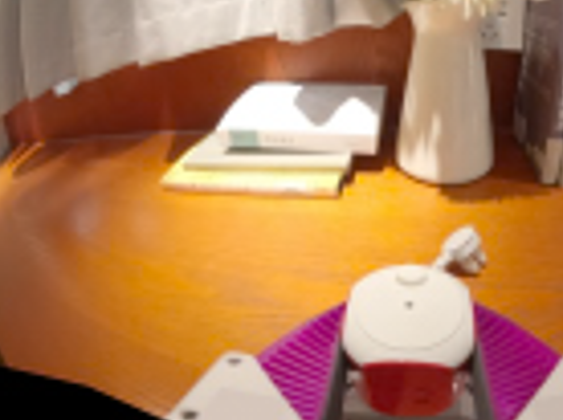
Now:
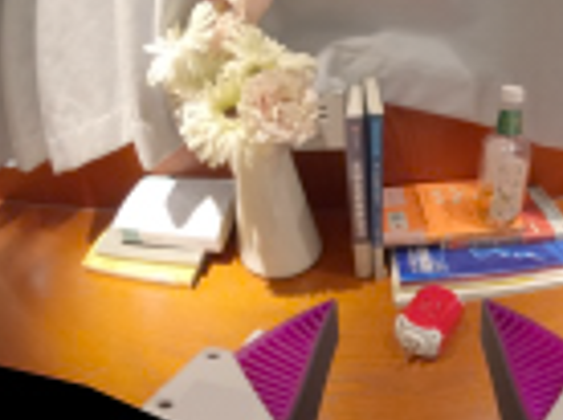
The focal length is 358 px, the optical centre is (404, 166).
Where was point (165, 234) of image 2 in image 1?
[298, 133]
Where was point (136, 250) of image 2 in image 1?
[249, 158]
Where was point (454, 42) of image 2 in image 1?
out of view
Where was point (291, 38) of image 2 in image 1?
out of view
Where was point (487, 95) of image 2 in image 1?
out of view
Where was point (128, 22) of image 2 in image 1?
out of view
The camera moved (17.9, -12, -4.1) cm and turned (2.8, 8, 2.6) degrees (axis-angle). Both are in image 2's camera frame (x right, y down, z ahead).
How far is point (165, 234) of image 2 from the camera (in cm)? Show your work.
In image 1: (298, 133)
Lens distortion: too large to triangulate
Depth by eye ≈ 45.8 cm
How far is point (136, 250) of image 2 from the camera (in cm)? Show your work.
In image 1: (249, 158)
Lens distortion: too large to triangulate
Depth by eye ≈ 45.5 cm
